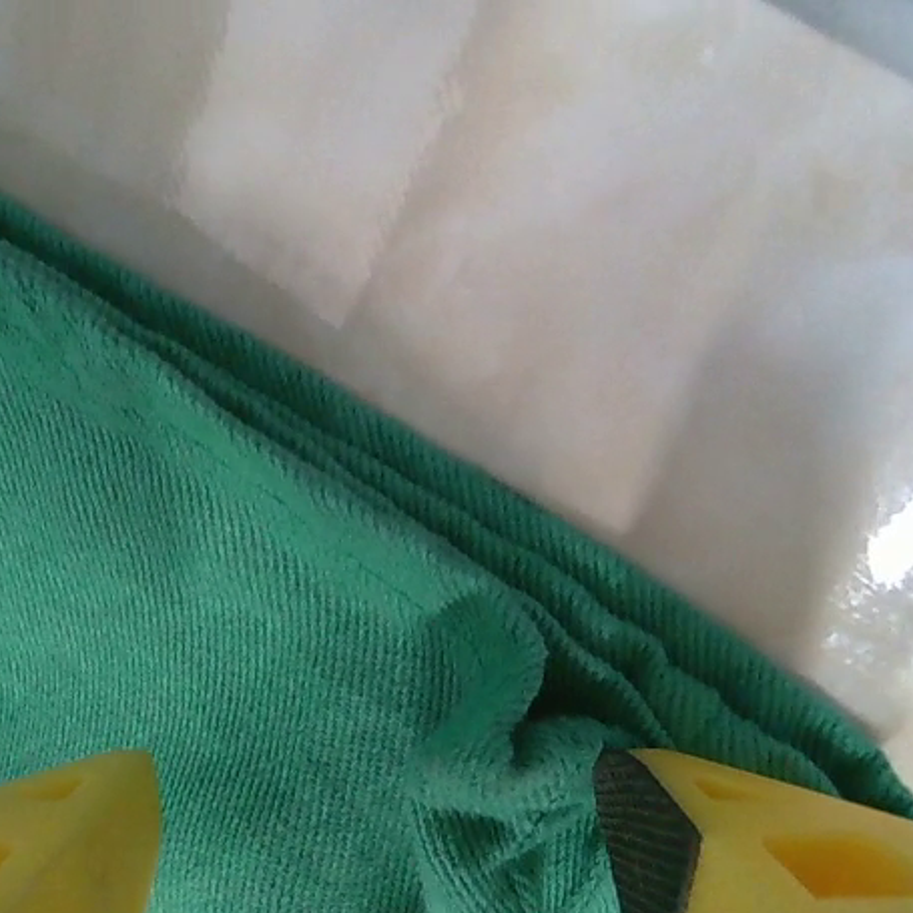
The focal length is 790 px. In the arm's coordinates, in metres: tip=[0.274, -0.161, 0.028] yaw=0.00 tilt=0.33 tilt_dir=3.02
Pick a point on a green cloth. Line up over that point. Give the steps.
Green cloth: at (59, 522)
Going straight down, the gripper lands at: (409, 741)
Gap right in the picture: about -0.052 m
Gap up in the picture: about 0.022 m
Picture right, in the arm's axes = (cos(yaw), sin(yaw)) = (cos(0.00), sin(0.00)) = (1.000, 0.000)
Picture up, in the arm's axes = (-sin(yaw), cos(yaw)) = (0.000, 1.000)
Move = gap right * picture right + gap up * picture up = -0.052 * (1.000, 0.000) + 0.022 * (0.000, 1.000) = (-0.052, 0.022) m
New position = tip + move = (0.274, -0.161) + (-0.052, 0.022) = (0.222, -0.139) m
Length of the move = sqrt((-0.052)^2 + 0.022^2) = 0.056 m
Already lined up (within 0.02 m)? 0.056 >= 0.02, so no
